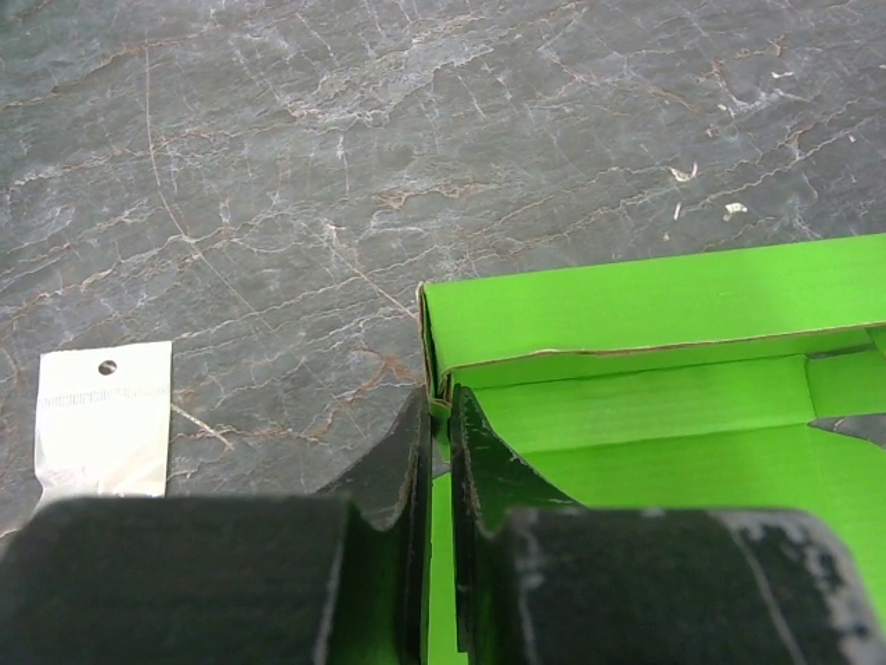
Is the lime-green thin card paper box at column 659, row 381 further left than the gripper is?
No.

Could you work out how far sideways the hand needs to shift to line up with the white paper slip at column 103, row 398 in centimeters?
12.2 to the left

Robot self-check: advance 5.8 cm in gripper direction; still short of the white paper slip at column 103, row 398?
No.

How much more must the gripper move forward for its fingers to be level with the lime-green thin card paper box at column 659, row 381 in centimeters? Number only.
2.4

